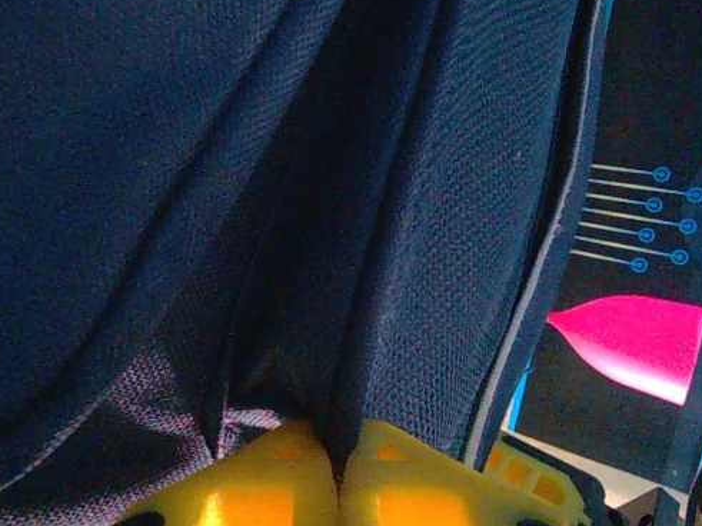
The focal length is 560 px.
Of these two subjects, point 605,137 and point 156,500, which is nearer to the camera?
point 156,500

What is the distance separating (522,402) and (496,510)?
2.459ft

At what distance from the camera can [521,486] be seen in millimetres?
201

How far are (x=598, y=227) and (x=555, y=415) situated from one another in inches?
9.88

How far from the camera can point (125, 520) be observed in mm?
62

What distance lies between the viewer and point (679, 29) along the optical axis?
65.3 centimetres

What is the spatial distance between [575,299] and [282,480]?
2.366ft

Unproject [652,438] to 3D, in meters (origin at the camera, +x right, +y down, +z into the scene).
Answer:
(0.365, 0.212, 0.685)

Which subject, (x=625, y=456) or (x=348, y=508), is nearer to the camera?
(x=348, y=508)

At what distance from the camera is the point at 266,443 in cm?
8.2

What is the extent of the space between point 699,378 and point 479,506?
71.5 centimetres

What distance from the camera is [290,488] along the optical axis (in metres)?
0.070

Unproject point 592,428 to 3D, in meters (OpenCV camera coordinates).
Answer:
(0.308, 0.210, 0.720)

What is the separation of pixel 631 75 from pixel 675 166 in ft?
0.408

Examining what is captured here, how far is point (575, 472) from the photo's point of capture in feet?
0.679

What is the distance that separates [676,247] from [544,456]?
557mm

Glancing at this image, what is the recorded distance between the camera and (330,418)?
0.257ft

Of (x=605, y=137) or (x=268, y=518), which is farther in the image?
(x=605, y=137)

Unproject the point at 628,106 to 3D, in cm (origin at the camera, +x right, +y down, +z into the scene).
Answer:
(34.0, -19.2, 68.6)

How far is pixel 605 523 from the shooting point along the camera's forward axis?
193 millimetres

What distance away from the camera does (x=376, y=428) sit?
0.264 feet
